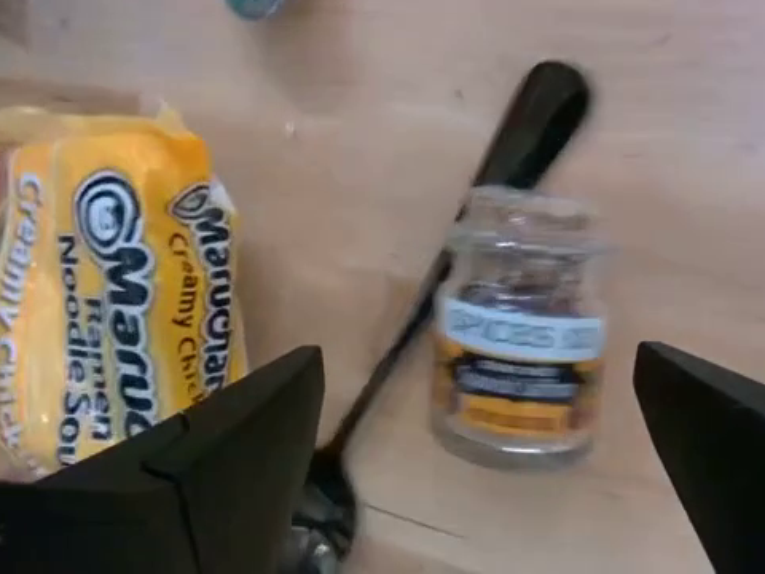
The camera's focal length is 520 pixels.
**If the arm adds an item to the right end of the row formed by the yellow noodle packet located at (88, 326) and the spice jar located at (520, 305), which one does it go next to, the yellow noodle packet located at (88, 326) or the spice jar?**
the spice jar

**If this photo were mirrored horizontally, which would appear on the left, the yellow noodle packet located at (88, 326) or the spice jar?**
the spice jar

